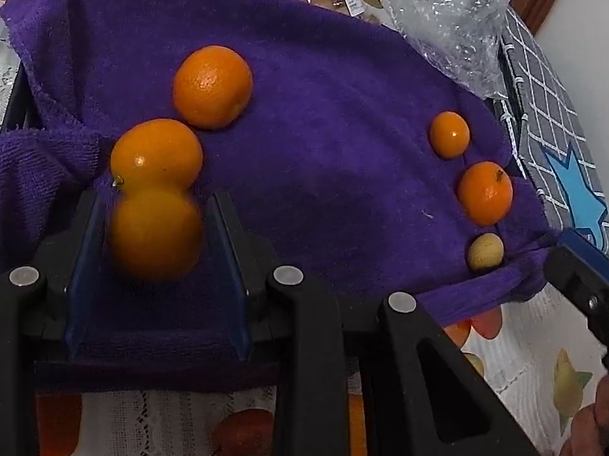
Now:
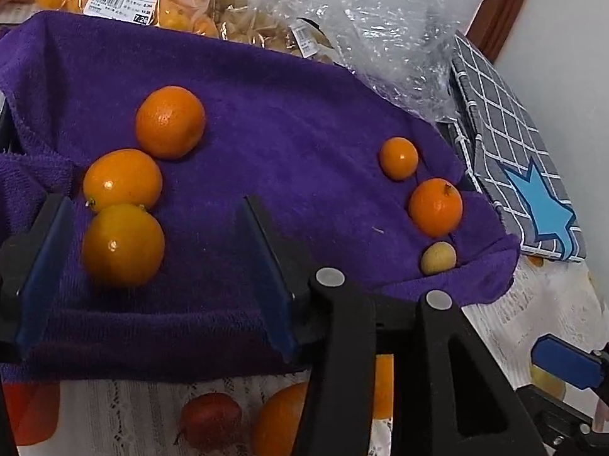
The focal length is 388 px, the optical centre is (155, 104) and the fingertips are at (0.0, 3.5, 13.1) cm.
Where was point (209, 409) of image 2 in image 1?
[247, 430]
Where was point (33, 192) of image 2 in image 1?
[52, 174]
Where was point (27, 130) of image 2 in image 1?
[46, 98]
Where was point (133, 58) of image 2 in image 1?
[167, 11]
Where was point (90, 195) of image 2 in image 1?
[118, 172]
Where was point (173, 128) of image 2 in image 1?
[218, 95]
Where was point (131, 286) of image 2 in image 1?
[165, 286]
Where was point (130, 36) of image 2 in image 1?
out of view
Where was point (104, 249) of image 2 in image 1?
[132, 238]
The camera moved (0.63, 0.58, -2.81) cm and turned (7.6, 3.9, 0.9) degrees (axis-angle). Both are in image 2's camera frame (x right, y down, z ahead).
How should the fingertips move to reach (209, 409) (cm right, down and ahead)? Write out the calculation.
In image 1: (247, 430)
Lens distortion: too large to triangulate
Depth ≈ 10.3 cm
Right of the camera ≈ 1.9 cm
Down from the camera ≈ 10.6 cm
Offset = (right, down, depth) - fingertips = (1.9, 10.6, 10.3) - (0.0, 3.5, 13.1) = (1.9, 7.1, -2.8) cm
If I closed now, would that point be between the fingertips? no
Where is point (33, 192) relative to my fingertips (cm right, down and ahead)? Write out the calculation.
In image 1: (52, 174)
Lens distortion: small
Corrected for the turn = (52, 174) rotated by (-7.6, -3.9, -0.9) degrees = (21, 233)
Shift in y = 233 - 192 = 41 px
Pixels from centre = 233 - 104 = 129 px
Depth = (focal length × move down - pixels from centre × move ahead) / shift = (388 × 0.58 - 129 × (-2.81)) / 41 = (225.04 - (-362.49)) / 41 = 587.53 / 41 = 14.3 cm
Right of the camera ≈ -4.8 cm
Down from the camera ≈ 3.4 cm
Offset = (right, down, depth) - fingertips = (-4.8, 3.4, 14.3) - (0.0, 3.5, 13.1) = (-4.8, -0.1, 1.2) cm
If I closed now, would that point be between the fingertips? maybe
